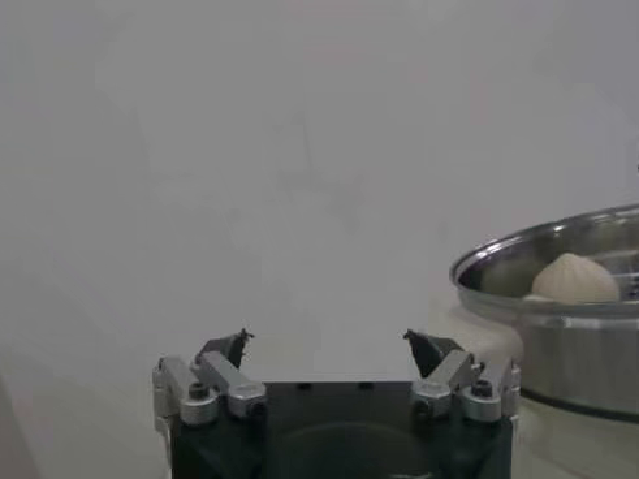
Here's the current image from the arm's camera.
Seen from the camera, the bun seen at 575,277 lies at a depth of 0.408 m.
In this image, the depth of the pot seen at 590,352 is roughly 0.267 m.
Relative to the camera, the surface at 56,29 sits at a depth of 0.557 m.
In this image, the depth of the surface at 141,26 is roughly 0.570 m.
Seen from the camera, the surface at 108,211 lies at a depth of 0.596 m.
From the lens, the surface at 65,348 is about 0.613 m away.
From the viewpoint of this photo, the surface at 18,218 is 0.581 m away.
